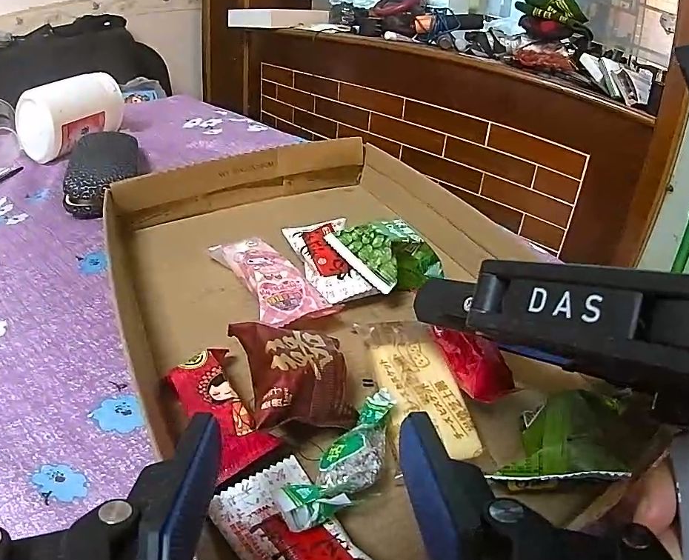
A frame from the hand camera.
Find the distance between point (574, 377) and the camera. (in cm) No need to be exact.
21 cm
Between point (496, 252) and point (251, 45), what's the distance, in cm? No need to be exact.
130 cm
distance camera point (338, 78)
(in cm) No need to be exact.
105 cm
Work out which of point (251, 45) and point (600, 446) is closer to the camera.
point (600, 446)
